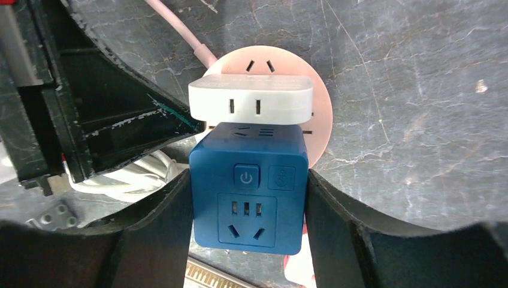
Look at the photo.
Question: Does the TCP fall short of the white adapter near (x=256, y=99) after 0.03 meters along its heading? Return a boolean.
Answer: False

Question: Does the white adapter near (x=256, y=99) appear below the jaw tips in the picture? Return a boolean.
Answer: False.

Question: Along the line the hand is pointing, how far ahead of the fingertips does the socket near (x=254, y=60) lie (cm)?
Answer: Roughly 6.9 centimeters.

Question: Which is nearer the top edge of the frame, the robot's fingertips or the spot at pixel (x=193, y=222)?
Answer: The robot's fingertips.

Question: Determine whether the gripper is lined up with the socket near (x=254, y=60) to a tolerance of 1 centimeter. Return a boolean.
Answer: False

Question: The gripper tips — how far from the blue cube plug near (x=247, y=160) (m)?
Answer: Roughly 0.027 meters.

